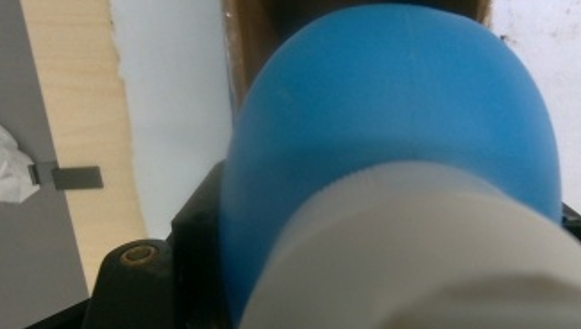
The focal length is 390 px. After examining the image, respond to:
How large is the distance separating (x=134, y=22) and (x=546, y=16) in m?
0.32

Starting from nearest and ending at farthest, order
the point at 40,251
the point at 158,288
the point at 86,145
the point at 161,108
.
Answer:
the point at 158,288, the point at 161,108, the point at 86,145, the point at 40,251

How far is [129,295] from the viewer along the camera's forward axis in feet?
0.25

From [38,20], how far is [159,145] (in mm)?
143

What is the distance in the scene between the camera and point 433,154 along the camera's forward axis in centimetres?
7.8

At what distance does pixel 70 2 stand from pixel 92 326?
0.34 m

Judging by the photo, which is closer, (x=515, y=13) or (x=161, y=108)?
(x=515, y=13)

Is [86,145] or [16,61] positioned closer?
[86,145]

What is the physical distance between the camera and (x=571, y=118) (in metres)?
0.30

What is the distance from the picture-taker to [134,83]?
0.33 m

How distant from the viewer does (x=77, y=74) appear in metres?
0.35

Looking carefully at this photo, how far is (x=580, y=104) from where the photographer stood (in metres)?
0.29

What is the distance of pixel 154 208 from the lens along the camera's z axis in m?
0.37

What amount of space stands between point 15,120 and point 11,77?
11.6 cm

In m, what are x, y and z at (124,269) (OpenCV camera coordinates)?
(-0.035, 0.022, 0.085)

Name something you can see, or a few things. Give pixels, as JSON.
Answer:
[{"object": "white cap", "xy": [429, 290]}, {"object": "bottle", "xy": [390, 106]}]

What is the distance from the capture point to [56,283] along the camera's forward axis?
118.5 centimetres

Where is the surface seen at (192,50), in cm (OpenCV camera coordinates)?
(-7.9, -9.2, 32.2)
